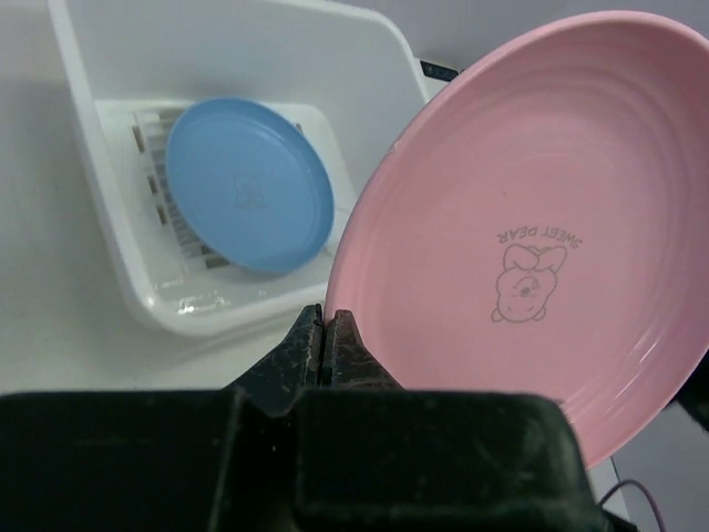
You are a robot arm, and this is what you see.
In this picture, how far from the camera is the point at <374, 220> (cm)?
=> approx. 14.5 cm
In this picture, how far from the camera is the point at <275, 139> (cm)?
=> approx. 50.3 cm
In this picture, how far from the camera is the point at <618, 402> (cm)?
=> approx. 21.1 cm
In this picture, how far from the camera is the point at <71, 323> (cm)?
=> approx. 37.9 cm
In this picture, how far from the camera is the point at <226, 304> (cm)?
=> approx. 44.2 cm
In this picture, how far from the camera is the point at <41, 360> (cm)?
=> approx. 36.0 cm
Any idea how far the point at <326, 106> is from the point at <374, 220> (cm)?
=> approx. 45.8 cm
